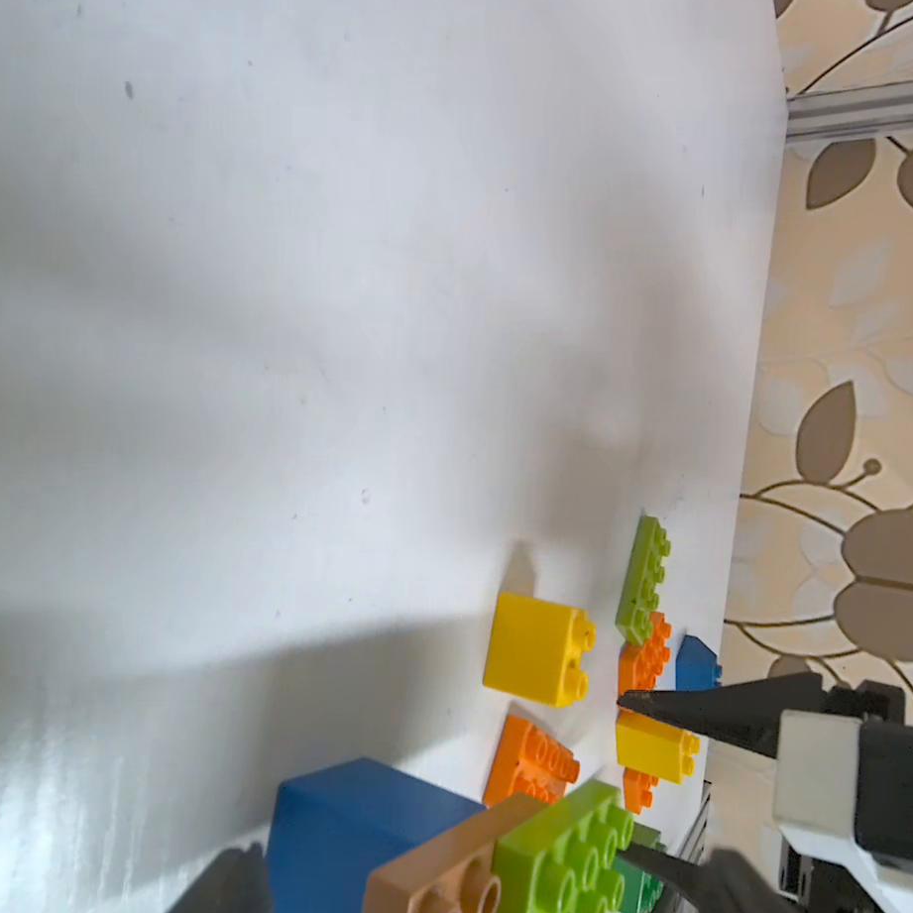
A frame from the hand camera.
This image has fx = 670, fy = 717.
| nearest to cam (the blue brick located at (357, 813)|the orange brick located at (534, 767)) | The blue brick |
